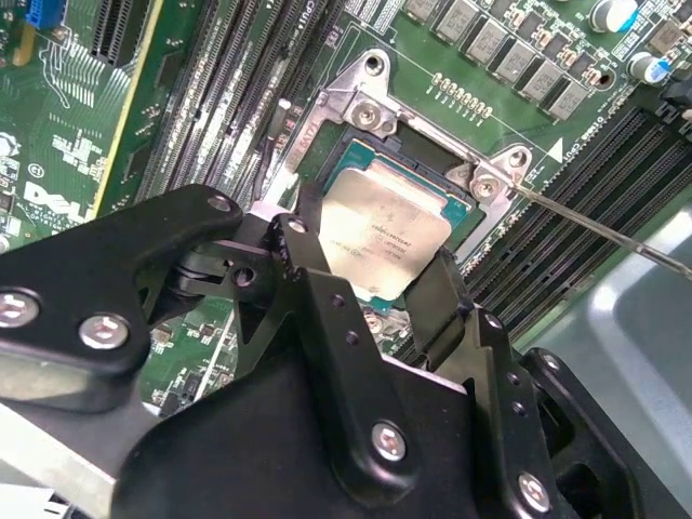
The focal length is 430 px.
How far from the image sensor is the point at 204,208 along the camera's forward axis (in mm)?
101

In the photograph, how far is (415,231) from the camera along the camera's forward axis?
14.2 centimetres

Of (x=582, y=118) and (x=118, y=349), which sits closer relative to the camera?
(x=118, y=349)

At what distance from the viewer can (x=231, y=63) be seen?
0.13m

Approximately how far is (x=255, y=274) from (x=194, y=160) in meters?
0.06

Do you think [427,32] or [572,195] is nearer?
[427,32]

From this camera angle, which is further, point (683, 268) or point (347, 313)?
point (683, 268)

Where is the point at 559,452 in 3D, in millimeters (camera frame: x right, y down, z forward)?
(48, 44, 95)

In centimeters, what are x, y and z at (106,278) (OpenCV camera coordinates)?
(-3.8, 0.3, 6.8)

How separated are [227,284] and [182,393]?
0.13 meters

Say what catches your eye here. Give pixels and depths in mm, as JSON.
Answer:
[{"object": "cpu", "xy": [384, 234], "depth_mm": 143}, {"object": "socket", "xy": [367, 107], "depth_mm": 130}, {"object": "thin locking lever", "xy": [607, 234], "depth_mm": 155}]

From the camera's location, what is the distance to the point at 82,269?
6.8 cm

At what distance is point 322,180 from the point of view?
0.474 feet

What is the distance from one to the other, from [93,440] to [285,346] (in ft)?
0.14

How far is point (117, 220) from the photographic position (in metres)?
0.08

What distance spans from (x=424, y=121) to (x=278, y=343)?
0.275 ft

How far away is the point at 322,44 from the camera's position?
12.4 centimetres

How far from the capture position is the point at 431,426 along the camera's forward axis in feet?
0.26
